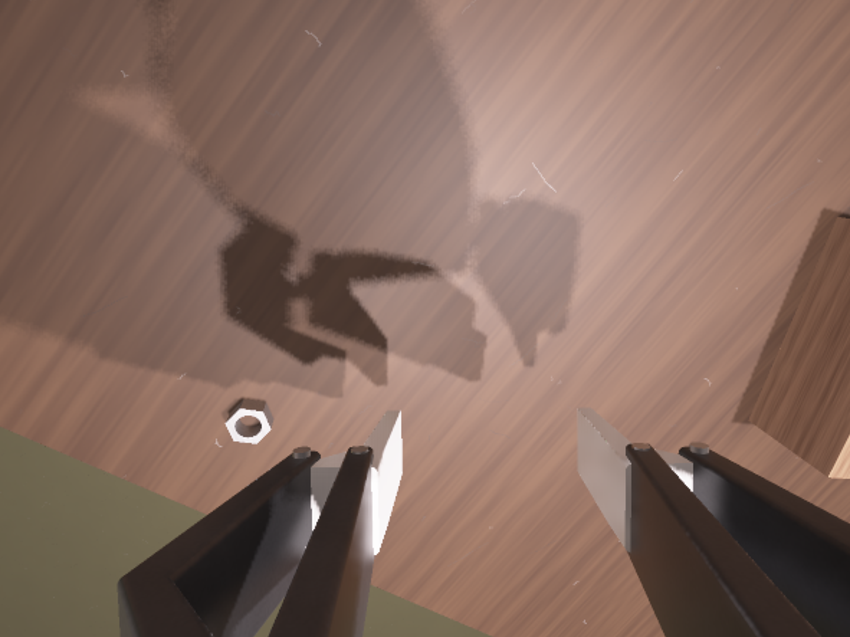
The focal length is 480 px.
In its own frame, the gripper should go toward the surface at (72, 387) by 167 millimeters left and 14 millimeters up.
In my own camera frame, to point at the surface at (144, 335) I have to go up.
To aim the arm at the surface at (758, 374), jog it 155 millimeters right and 3 millimeters up.
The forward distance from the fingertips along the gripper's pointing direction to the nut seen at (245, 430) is 38 millimeters.
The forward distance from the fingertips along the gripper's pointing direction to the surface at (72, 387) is 23 millimeters.
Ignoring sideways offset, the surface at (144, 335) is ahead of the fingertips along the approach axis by 24 millimeters.
